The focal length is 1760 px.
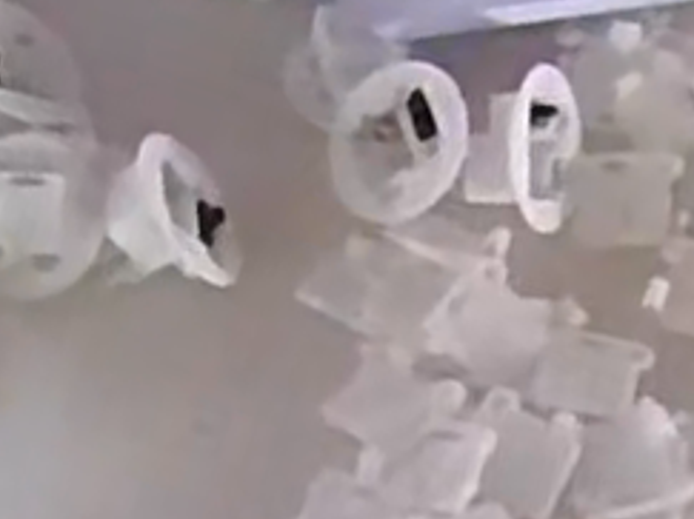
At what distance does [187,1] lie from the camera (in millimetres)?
395

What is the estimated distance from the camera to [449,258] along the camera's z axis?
0.352 meters

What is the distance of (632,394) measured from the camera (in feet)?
1.112

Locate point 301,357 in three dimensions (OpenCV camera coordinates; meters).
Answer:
(-0.009, 0.019, 0.343)

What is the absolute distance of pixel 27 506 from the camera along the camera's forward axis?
1.078 feet

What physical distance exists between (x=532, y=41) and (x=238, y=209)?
7.6 cm

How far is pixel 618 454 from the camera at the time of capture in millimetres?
329

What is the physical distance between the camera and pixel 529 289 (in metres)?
0.352

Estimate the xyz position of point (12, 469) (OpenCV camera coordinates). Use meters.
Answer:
(-0.063, 0.040, 0.331)

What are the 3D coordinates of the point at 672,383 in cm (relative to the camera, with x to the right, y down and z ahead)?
(6.0, 2.3, 34.3)

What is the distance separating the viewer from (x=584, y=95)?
1.238 feet

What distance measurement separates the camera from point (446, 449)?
0.327 meters

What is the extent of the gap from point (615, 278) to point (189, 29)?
108 mm

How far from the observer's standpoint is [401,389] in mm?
337

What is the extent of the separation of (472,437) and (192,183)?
7.9cm
